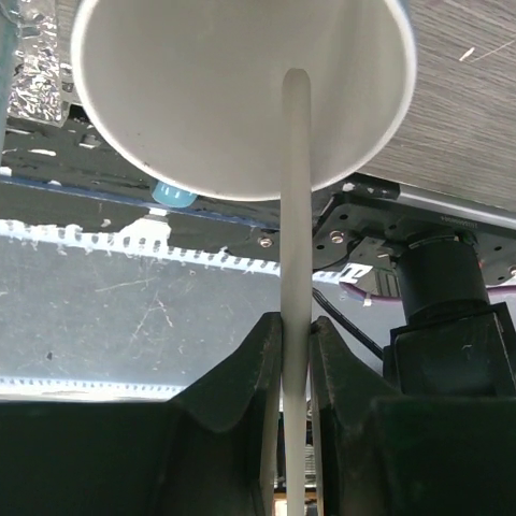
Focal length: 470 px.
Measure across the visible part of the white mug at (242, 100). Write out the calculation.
Actual size ≈ 8.0 cm
Edge pixels: (82, 100), (410, 100)
Size in pixels = 410 - 82 = 328 px
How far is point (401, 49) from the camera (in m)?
0.11
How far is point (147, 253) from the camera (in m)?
0.36
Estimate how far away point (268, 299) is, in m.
0.45
